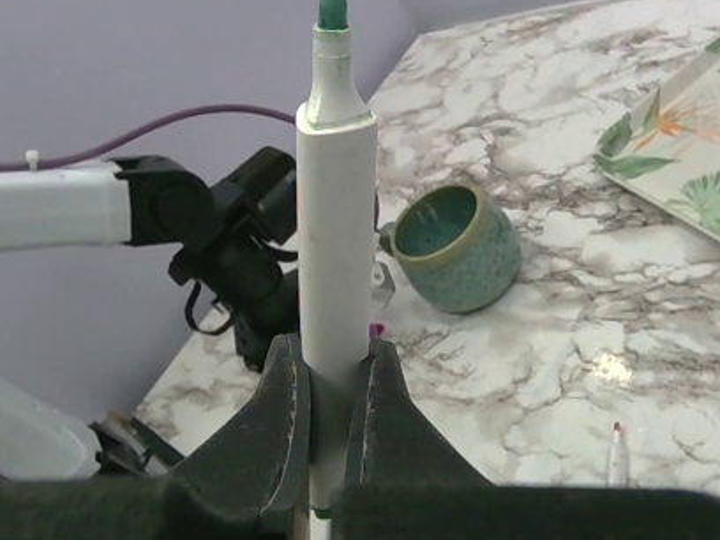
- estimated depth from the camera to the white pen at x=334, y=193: 0.104 m.
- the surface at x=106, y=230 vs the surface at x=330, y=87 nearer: The surface at x=330, y=87.
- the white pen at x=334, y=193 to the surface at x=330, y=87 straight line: 0.016 m.
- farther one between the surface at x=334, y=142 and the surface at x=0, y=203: The surface at x=0, y=203.
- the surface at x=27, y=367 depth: 0.829 m.
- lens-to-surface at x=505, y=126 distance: 0.790 m.
